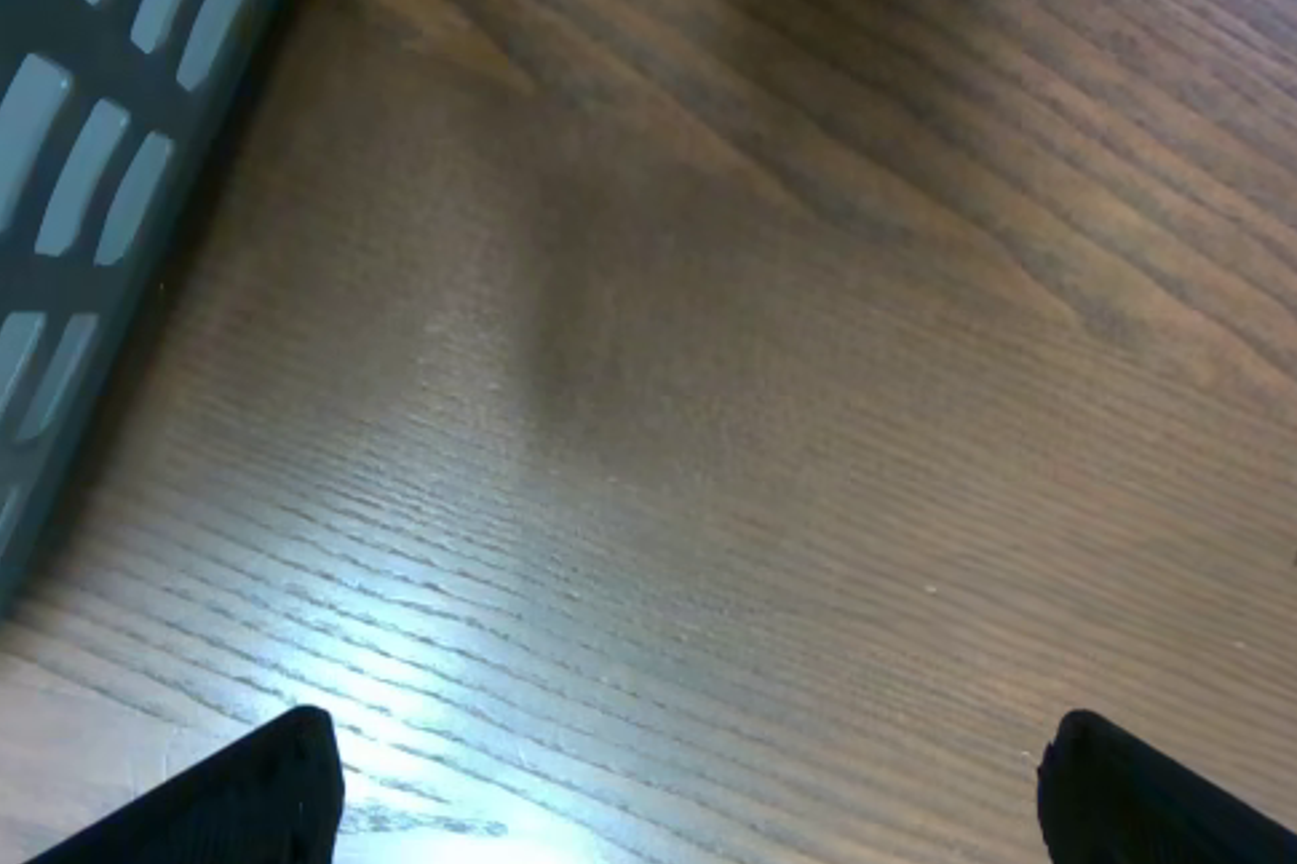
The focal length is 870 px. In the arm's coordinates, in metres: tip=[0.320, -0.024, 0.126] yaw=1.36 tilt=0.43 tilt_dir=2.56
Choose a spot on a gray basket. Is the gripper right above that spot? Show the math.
Gray basket: at (28, 89)
Where the gripper would land: (594, 549)
Gap right in the picture ~ -0.081 m
Gap up in the picture ~ 0.080 m
Picture right, in the arm's axes = (cos(yaw), sin(yaw)) = (cos(1.36), sin(1.36)) = (0.209, 0.978)
Picture up, in the arm's axes = (-sin(yaw), cos(yaw)) = (-0.978, 0.209)
Move = gap right * picture right + gap up * picture up = -0.081 * (0.209, 0.978) + 0.080 * (-0.978, 0.209) = (-0.095, -0.062) m
Goal = tip + move = (0.320, -0.024) + (-0.095, -0.062) = (0.225, -0.086) m
Distance to move = sqrt((-0.095)**2 + (-0.062)**2) = 0.113 m
Lined up (within 0.02 m)? 0.113 >= 0.02, so no
